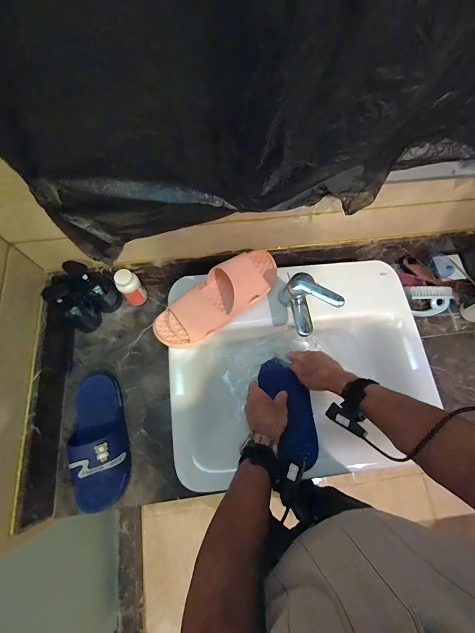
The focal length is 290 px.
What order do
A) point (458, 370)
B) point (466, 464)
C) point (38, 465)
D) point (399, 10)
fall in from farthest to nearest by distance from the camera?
point (458, 370), point (38, 465), point (466, 464), point (399, 10)

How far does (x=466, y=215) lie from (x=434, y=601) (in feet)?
2.715

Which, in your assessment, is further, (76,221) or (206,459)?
(206,459)

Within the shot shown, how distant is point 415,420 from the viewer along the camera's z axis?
16.49 inches

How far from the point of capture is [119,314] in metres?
0.752

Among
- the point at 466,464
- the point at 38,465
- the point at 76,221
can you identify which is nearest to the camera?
the point at 466,464

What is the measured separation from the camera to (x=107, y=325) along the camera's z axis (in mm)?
741

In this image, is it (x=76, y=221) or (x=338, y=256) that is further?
(x=338, y=256)

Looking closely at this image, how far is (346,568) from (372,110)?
483mm

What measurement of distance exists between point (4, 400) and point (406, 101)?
0.744 m

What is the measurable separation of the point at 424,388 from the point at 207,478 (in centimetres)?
48.0

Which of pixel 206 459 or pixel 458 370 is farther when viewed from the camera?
pixel 458 370

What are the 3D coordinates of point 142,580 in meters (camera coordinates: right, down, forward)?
(-0.354, 0.988, 1.090)

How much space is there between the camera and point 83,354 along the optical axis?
71.2 centimetres

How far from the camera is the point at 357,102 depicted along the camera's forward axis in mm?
334

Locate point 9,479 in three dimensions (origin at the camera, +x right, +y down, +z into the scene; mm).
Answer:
(-395, 283, 503)

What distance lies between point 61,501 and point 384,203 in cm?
91.7

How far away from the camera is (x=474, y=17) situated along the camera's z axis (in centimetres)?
28.1

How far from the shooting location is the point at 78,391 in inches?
26.41

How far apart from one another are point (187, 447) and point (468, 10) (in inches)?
27.43

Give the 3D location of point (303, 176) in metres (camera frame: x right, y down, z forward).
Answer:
(0.094, -0.200, 0.415)

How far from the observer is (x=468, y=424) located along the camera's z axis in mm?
367

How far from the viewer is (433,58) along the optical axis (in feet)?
0.992
